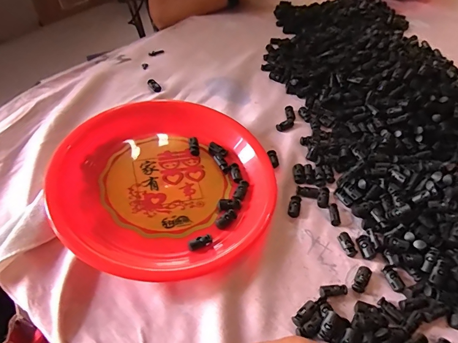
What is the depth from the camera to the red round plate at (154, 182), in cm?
43.1
